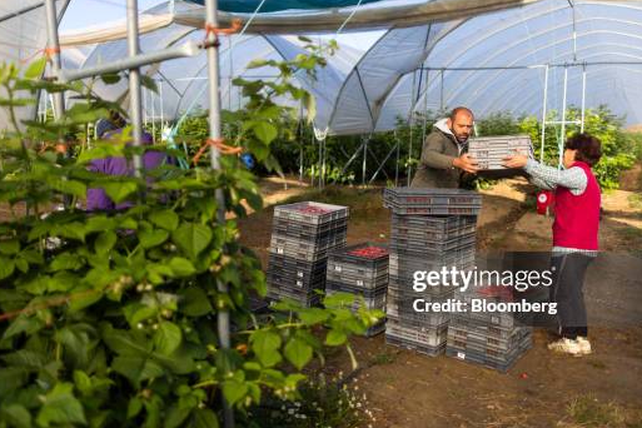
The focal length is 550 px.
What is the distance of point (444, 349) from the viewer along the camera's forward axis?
4.10 metres

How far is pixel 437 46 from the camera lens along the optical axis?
10.1m

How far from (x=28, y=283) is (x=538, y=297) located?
3.70 m

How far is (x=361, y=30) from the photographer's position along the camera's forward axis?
7.74 meters

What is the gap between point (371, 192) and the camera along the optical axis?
11.9 metres

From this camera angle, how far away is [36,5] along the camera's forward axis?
139 inches

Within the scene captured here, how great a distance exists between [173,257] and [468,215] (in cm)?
297

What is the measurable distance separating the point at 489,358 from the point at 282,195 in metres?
7.77

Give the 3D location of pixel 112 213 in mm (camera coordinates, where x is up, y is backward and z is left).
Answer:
(2, -1811, 678)

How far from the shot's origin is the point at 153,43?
37.3 ft

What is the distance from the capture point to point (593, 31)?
34.2 ft

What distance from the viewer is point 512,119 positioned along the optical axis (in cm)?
1372

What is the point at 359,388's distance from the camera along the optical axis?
343 cm

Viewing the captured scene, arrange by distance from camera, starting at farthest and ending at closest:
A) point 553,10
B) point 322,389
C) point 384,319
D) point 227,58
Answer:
point 227,58 > point 553,10 > point 384,319 > point 322,389

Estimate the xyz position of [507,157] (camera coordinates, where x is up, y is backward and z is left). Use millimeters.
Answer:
(430, -4160, -1407)

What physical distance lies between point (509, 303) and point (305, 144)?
9.86m

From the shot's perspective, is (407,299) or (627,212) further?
(627,212)

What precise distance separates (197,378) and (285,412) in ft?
3.74

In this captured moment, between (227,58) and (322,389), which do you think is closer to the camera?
(322,389)

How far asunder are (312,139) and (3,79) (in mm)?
11950

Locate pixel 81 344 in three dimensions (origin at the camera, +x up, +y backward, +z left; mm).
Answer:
(-343, -1472, 627)

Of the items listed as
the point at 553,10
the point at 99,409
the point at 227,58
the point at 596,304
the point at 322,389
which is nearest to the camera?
the point at 99,409

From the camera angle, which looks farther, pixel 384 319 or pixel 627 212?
pixel 627 212
